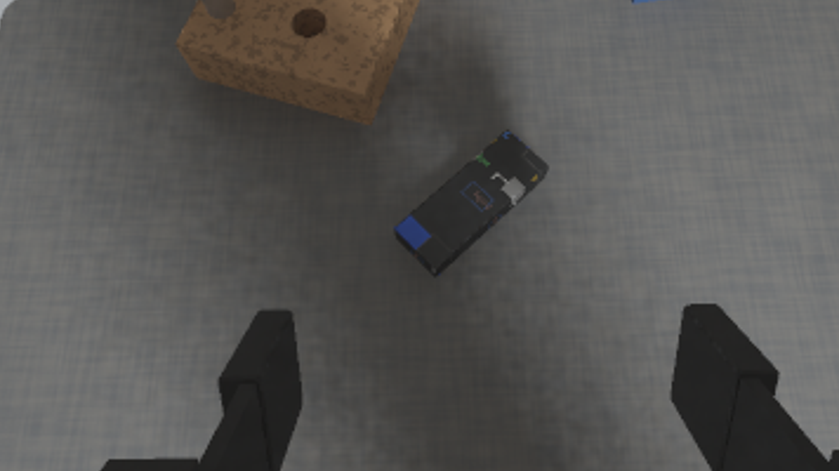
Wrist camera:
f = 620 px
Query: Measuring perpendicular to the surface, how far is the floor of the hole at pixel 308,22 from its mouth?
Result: ~17 millimetres
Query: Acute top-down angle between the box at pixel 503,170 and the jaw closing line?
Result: ~43°
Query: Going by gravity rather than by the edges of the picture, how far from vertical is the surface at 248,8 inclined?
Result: ~89°
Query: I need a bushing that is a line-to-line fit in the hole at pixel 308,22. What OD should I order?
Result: ~16 millimetres
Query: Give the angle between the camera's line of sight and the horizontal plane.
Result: ~70°
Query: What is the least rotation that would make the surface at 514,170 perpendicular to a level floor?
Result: ~90°
